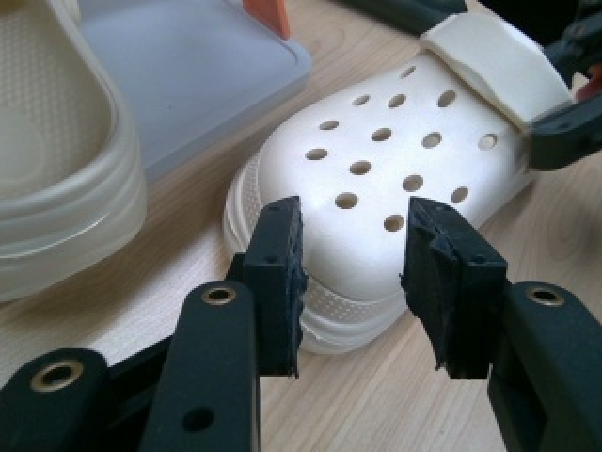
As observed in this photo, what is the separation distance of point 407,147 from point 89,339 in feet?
0.474

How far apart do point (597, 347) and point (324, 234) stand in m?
0.079

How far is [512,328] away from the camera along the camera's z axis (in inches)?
2.62

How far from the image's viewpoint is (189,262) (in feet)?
0.609

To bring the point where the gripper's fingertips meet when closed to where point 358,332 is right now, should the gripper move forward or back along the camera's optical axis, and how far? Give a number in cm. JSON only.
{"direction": "forward", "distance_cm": 5.0}

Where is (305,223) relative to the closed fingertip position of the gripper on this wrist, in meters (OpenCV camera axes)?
(-0.012, -0.003, 0.017)

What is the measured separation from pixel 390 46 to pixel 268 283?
0.316m

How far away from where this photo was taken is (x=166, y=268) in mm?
181

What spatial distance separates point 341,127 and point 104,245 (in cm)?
10.0

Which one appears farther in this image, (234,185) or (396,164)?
(234,185)

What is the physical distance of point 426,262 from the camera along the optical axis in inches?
3.36

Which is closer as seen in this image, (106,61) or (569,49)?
(569,49)

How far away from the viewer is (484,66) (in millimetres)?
164

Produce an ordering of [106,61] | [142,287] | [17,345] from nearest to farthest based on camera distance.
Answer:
[17,345]
[142,287]
[106,61]

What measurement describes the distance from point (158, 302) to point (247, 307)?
0.379 ft

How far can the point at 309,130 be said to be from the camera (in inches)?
6.52

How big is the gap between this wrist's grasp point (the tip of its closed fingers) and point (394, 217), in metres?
0.034

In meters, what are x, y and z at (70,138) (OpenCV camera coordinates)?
(-0.083, -0.031, 0.148)

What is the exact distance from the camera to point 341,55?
30.8 centimetres

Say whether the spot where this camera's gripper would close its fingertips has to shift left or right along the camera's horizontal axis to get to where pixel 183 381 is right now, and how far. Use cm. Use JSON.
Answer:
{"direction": "left", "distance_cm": 3.0}

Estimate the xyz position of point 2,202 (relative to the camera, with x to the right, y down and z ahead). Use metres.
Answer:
(-0.079, -0.006, 0.111)

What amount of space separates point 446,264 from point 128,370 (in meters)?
0.058

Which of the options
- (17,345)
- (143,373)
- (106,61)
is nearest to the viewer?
(143,373)

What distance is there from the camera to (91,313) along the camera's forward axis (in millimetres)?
163

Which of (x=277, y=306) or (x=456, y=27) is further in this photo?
(x=456, y=27)

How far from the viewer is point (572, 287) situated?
24.7 cm

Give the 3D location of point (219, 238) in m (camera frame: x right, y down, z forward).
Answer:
(-0.039, 0.006, 0.196)
